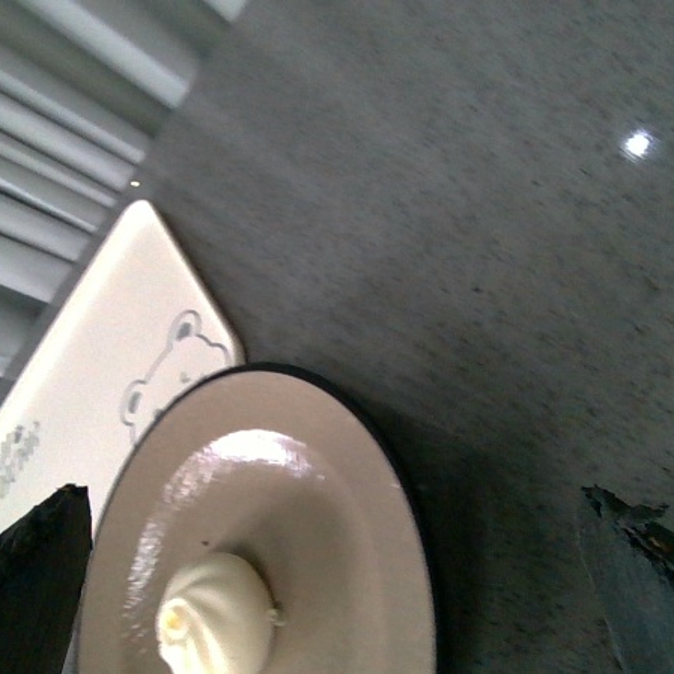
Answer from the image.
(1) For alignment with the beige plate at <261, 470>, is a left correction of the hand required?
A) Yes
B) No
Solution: A
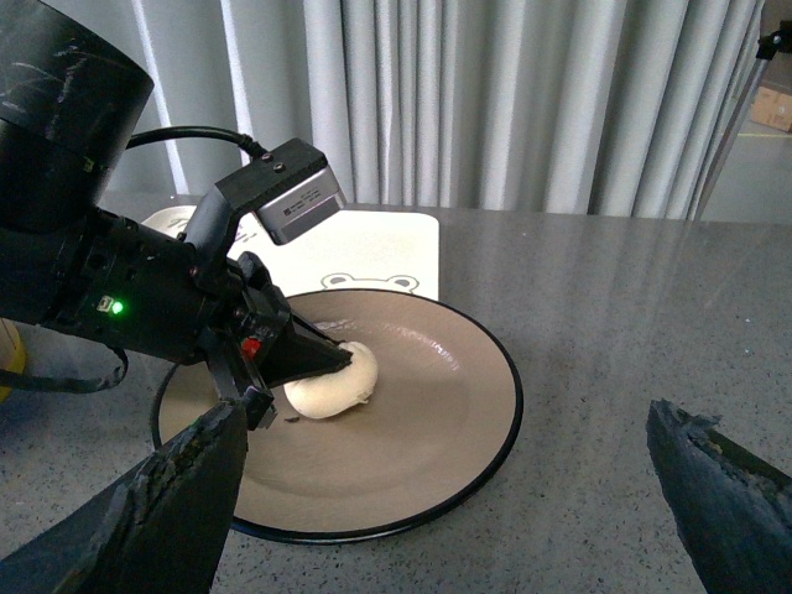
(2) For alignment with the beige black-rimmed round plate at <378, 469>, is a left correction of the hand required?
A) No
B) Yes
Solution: B
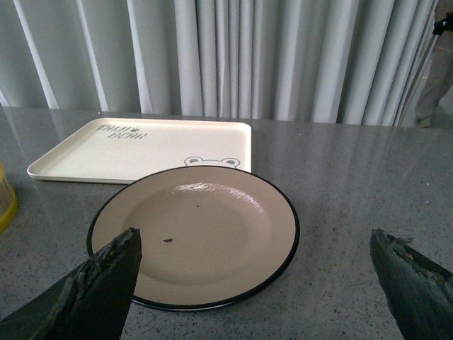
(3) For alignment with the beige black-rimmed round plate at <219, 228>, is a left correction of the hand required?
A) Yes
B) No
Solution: A
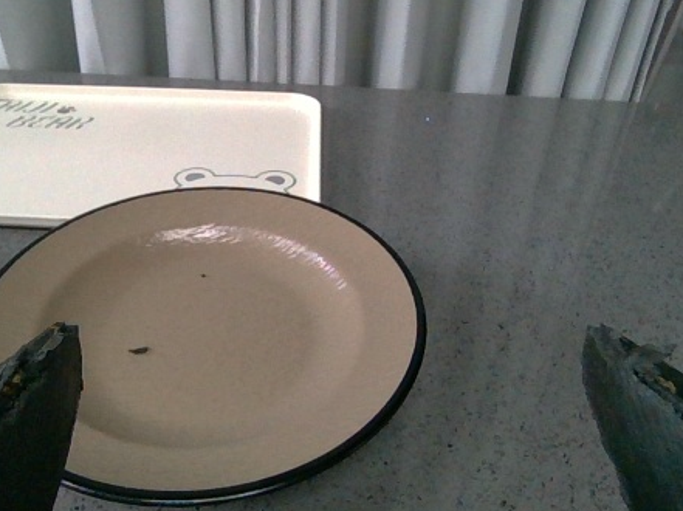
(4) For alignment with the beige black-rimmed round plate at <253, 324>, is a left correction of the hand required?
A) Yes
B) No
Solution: A
